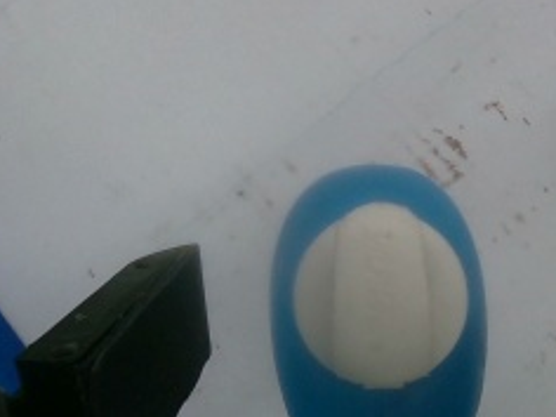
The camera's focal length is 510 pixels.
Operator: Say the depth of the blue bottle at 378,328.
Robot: about 8.5 centimeters
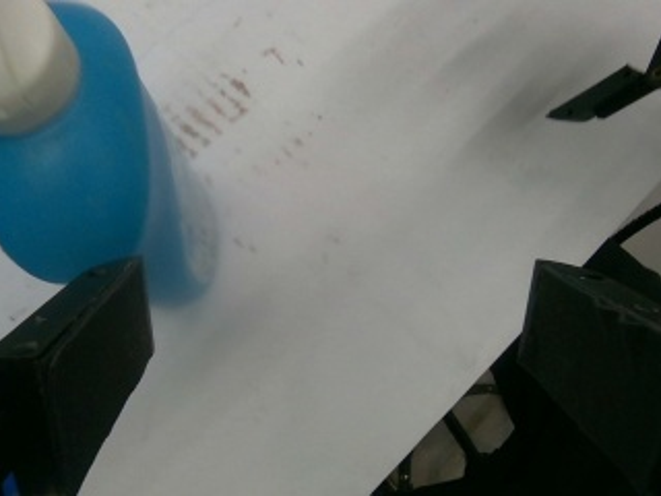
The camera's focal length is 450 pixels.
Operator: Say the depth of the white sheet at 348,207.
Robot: about 29.2 centimeters
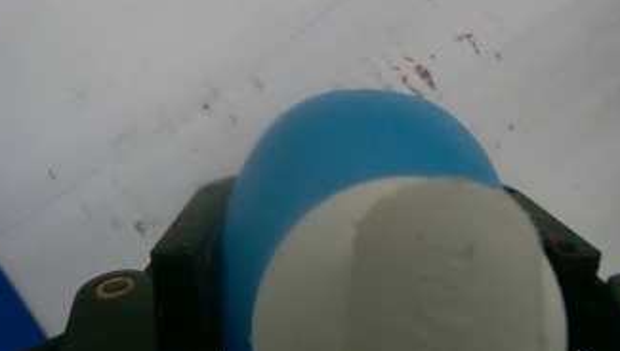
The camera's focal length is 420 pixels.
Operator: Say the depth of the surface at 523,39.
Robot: about 23.7 centimeters
